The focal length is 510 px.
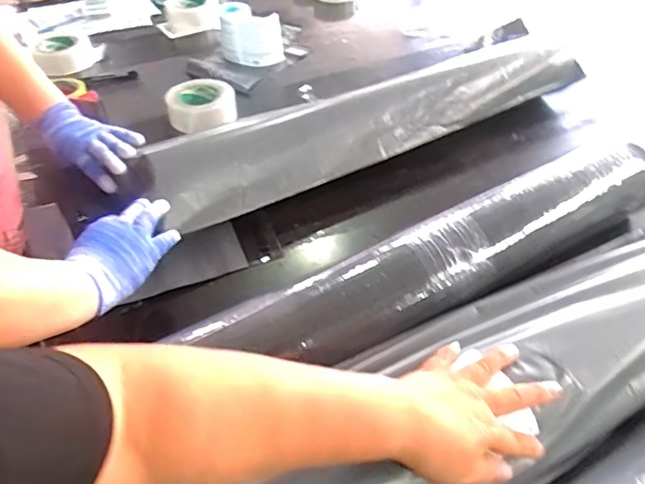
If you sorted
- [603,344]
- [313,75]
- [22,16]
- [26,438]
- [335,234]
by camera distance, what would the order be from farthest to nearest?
1. [22,16]
2. [313,75]
3. [335,234]
4. [603,344]
5. [26,438]

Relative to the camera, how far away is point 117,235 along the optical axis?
58.5 centimetres

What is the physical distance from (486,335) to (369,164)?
37.3 cm

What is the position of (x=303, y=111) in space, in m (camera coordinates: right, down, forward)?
(-0.029, -0.200, 0.780)

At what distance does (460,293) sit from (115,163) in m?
0.493

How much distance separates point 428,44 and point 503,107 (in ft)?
1.224

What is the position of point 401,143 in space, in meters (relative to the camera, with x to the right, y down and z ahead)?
(0.128, -0.159, 0.817)

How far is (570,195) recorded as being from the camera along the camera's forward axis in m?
0.684

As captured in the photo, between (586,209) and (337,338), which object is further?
(586,209)

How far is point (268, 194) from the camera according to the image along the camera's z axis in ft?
2.400

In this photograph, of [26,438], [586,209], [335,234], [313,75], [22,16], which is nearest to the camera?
[26,438]

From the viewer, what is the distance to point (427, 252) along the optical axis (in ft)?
1.880

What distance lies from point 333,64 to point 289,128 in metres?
0.441

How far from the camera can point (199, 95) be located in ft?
3.295

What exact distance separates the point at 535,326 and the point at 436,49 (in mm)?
871

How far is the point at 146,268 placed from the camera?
1.929 feet

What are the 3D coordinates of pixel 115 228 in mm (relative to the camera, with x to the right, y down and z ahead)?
(-243, -16, 595)

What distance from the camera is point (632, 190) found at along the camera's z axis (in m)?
0.714

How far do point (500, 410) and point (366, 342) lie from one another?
16.3cm

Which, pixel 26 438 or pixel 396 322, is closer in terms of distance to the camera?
pixel 26 438

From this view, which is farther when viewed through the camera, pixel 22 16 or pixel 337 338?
pixel 22 16

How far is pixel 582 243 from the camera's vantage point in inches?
27.42

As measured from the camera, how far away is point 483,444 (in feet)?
1.298
